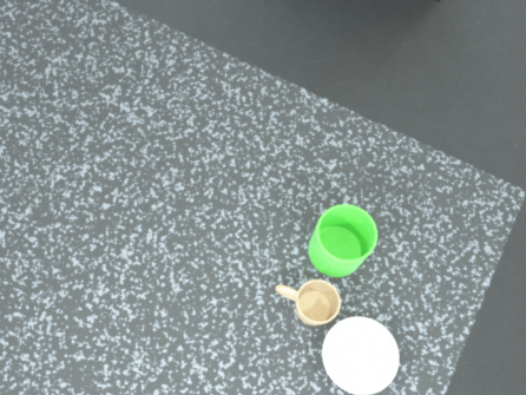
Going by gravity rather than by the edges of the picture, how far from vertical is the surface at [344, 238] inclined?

90°

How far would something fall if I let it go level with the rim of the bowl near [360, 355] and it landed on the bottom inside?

4.2 cm

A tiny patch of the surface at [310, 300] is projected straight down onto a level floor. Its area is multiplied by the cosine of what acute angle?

1°

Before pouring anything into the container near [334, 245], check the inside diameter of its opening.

9.1 cm

